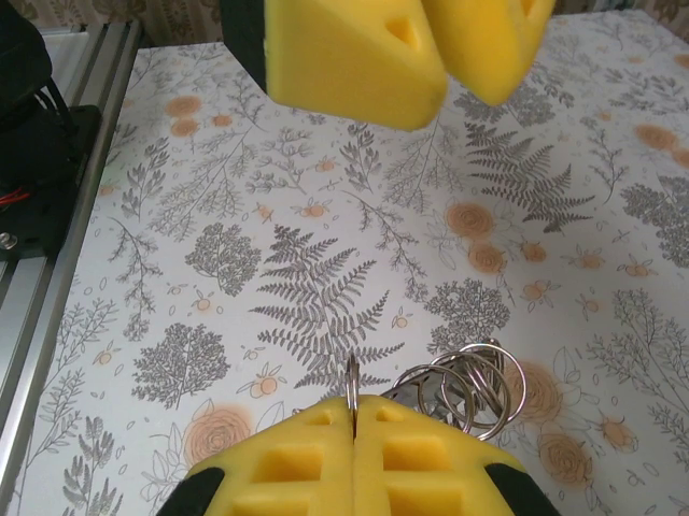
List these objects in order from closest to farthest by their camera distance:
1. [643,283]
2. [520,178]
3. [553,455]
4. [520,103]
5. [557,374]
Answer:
[553,455], [557,374], [643,283], [520,178], [520,103]

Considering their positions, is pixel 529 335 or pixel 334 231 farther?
pixel 334 231

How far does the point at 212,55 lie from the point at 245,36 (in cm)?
50.0

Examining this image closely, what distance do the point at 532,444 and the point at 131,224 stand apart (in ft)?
1.122

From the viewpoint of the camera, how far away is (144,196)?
37.6cm

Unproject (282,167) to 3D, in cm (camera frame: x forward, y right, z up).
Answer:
(39.8, -6.2, 8.6)

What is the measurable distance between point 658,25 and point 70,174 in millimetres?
748

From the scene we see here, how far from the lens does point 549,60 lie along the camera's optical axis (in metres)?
0.516

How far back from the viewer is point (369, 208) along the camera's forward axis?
365 mm

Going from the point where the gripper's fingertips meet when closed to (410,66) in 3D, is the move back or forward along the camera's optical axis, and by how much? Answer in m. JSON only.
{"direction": "back", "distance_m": 0.018}

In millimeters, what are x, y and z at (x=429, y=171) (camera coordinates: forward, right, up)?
(393, 76, 81)

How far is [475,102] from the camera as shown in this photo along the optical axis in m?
0.462

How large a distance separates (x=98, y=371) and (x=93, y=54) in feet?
1.478

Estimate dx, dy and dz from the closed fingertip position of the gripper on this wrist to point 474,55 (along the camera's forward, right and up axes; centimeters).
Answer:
(0.4, 2.8, 8.3)

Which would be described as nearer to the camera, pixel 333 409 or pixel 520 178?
pixel 333 409

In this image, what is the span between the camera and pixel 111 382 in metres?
0.272

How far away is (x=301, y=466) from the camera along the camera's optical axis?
0.237 ft

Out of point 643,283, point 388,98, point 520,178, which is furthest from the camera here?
point 520,178

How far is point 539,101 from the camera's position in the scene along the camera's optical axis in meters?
0.463

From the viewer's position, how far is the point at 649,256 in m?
0.333

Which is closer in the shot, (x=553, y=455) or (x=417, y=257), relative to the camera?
(x=553, y=455)

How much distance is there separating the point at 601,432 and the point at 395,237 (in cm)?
19.2

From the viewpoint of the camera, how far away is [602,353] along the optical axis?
28.3 centimetres

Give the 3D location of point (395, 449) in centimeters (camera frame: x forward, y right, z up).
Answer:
(7.1, 0.8, -3.3)

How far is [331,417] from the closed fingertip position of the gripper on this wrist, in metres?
0.014

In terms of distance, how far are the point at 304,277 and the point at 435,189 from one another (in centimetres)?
14.8

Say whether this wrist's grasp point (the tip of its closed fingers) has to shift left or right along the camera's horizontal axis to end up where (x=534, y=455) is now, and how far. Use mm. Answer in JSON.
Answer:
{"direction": "right", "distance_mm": 109}
